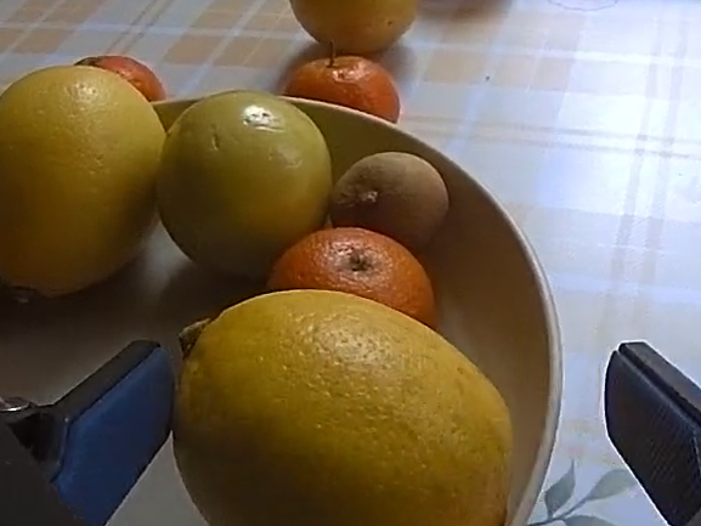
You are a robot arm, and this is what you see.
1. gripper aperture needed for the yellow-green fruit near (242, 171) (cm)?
about 4.3 centimeters
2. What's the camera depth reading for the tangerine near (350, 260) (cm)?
about 19.4 centimeters
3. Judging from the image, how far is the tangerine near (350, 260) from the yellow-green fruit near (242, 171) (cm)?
about 3.7 centimeters
